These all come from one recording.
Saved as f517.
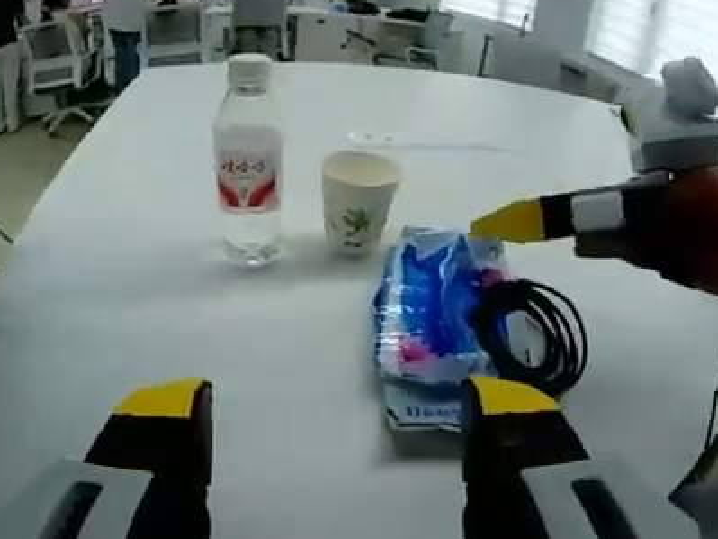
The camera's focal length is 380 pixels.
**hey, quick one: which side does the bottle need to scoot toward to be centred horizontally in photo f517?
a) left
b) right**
b

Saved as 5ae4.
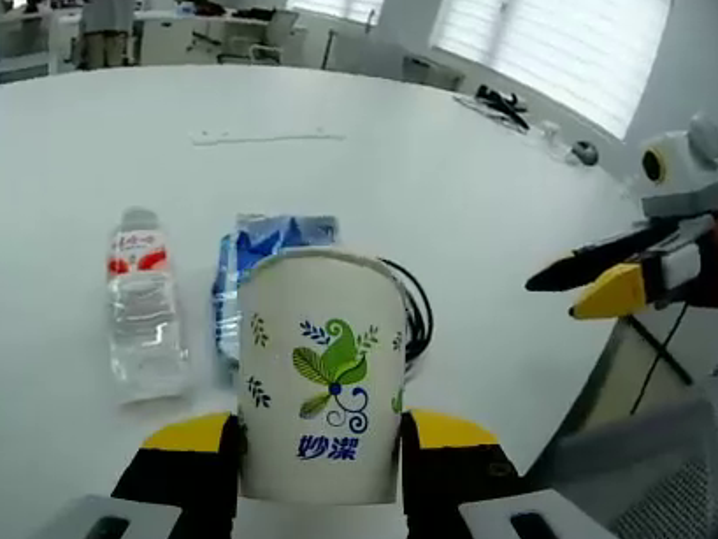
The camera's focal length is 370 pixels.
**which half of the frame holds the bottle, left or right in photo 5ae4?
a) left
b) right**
a

